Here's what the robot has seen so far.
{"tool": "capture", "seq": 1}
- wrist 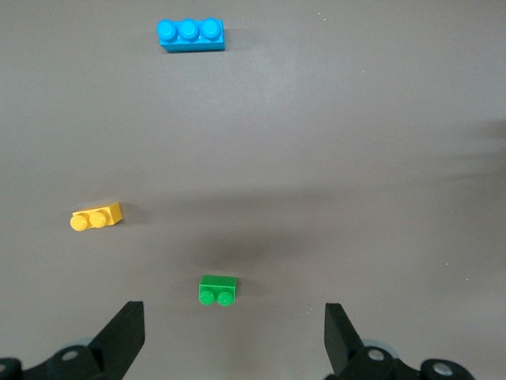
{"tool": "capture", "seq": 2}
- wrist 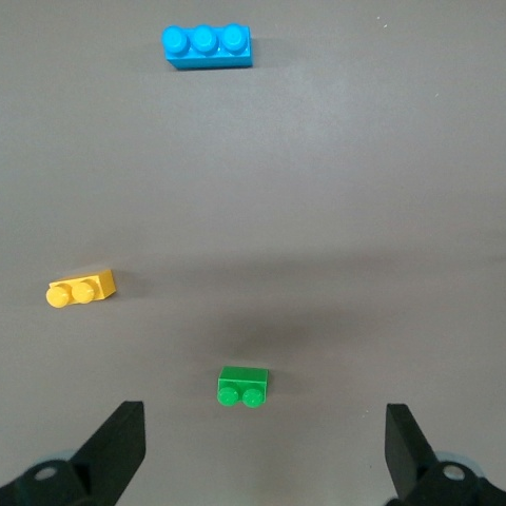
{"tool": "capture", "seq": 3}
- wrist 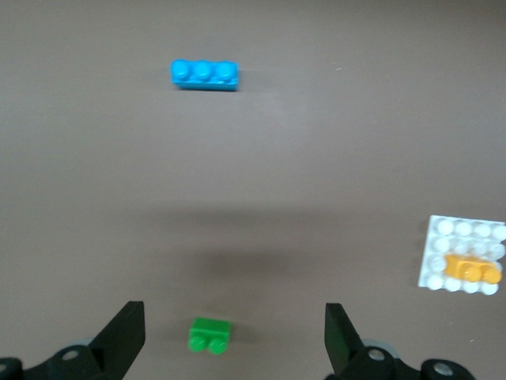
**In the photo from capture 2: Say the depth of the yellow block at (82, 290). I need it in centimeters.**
48.5 cm

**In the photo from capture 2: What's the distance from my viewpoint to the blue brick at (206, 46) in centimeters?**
43.7 cm

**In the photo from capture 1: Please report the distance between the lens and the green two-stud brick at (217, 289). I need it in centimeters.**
52.8 cm

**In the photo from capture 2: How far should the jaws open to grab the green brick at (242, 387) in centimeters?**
6.4 cm

